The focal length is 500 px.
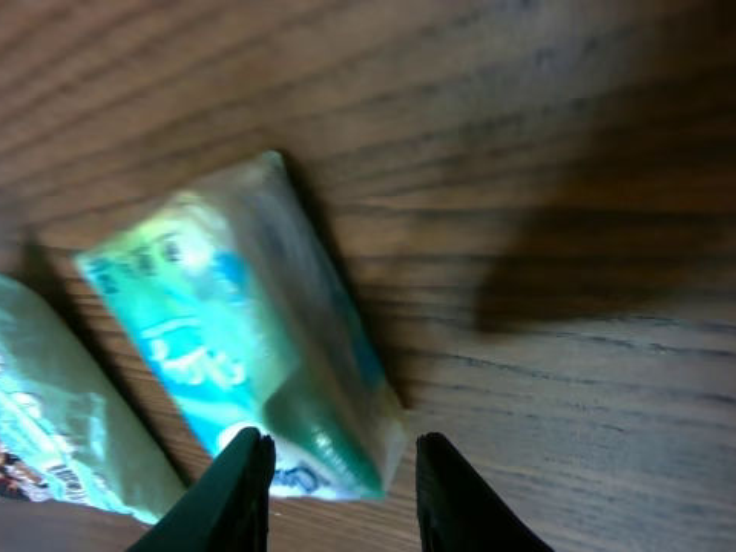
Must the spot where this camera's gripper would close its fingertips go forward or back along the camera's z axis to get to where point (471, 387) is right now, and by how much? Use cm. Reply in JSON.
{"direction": "forward", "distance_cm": 1.8}

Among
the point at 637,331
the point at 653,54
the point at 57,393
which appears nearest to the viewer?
the point at 653,54

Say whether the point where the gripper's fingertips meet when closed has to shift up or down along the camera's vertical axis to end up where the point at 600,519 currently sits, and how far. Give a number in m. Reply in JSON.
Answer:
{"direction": "down", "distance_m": 0.022}

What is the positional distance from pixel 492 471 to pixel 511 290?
0.052 meters

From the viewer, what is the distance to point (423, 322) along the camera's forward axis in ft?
0.360

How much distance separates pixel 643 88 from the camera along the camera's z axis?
2.86 inches

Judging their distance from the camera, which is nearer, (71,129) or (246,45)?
(246,45)

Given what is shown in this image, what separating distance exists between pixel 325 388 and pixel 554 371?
4.7 centimetres

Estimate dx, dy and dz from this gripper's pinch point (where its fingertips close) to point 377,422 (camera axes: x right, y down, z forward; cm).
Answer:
(0.5, -0.2, 1.6)

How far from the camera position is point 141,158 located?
12.1cm

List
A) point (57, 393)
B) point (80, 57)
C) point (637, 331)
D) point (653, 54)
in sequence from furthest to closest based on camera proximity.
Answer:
point (57, 393)
point (80, 57)
point (637, 331)
point (653, 54)

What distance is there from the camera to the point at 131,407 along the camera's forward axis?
186 mm

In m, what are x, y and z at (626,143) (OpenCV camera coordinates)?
(0.040, -0.020, 0.077)

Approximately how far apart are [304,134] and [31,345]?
0.386 ft

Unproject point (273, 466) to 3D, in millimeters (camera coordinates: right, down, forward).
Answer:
(-19, 38, 99)

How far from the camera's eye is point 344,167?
3.90 inches

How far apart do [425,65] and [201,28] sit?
0.047m

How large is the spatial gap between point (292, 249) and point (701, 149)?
0.227 ft

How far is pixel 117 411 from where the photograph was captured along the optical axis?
0.174 meters

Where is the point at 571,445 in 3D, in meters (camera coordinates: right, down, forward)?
(0.044, 0.037, 0.110)

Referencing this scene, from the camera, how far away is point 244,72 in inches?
3.84

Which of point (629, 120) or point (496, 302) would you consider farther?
point (496, 302)

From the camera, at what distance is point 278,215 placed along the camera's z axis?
0.095 metres

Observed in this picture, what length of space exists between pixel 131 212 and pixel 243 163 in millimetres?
44

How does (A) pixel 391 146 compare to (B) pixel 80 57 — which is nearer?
(A) pixel 391 146

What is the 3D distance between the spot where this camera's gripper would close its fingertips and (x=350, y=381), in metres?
0.016

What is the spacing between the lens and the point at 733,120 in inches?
2.76
